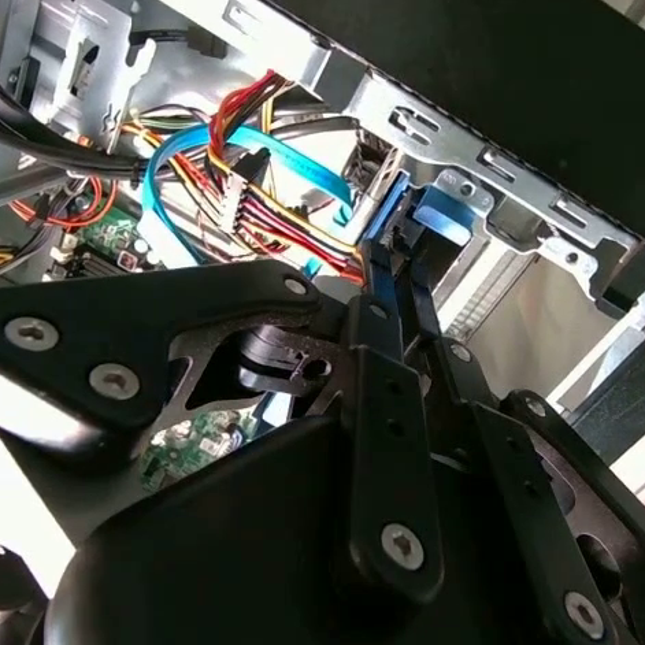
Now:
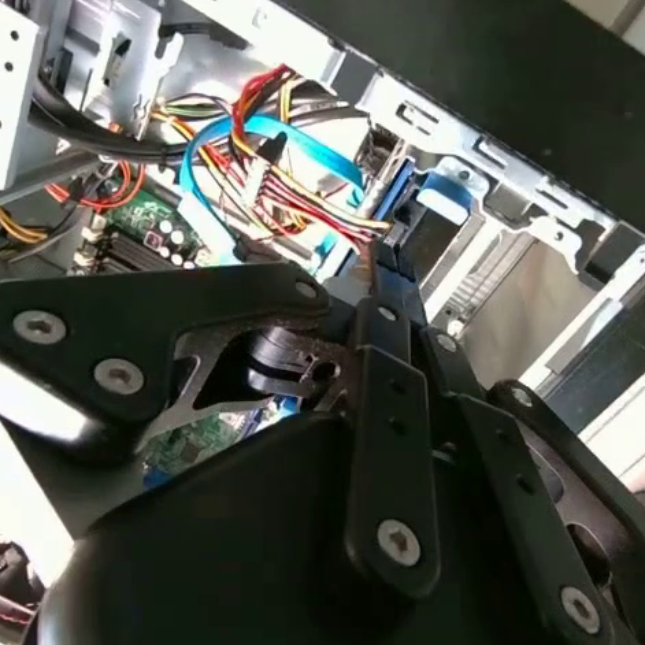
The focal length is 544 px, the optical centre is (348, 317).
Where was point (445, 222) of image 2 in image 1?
[445, 242]
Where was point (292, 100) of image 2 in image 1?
[274, 111]
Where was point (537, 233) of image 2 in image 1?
[547, 254]
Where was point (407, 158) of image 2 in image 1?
[400, 171]
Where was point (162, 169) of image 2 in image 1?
[135, 185]
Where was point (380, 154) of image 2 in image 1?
[369, 168]
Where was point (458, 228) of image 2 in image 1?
[459, 249]
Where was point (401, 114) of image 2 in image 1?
[395, 120]
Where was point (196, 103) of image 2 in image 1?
[172, 114]
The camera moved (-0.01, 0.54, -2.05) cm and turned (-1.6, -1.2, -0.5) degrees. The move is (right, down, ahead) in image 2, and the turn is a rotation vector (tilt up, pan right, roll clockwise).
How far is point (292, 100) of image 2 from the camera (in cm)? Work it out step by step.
Same point in image 1: (274, 111)
Lens distortion: small
Without the rotation = (274, 111) rotated by (1.6, 1.2, 0.5) degrees = (287, 93)
Disparity in y = 93 - 100 = -7 px, too small to triangulate
Depth by eye ≈ 24.9 cm
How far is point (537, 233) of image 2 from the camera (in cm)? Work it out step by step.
Same point in image 1: (547, 254)
Lens distortion: small
Without the rotation = (547, 254) rotated by (1.6, 1.2, 0.5) degrees = (561, 240)
Disparity in x = 561 - 537 = 24 px
Pixels from centre = 561 - 348 = 213 px
Depth = (focal length * move right - pixels from centre * move ahead) / disparity = (544 * (-0.01) - 213 * (-2.05)) / 24 = (-5.44 - (-436.65)) / 24 = 431.21 / 24 = 18.0 cm
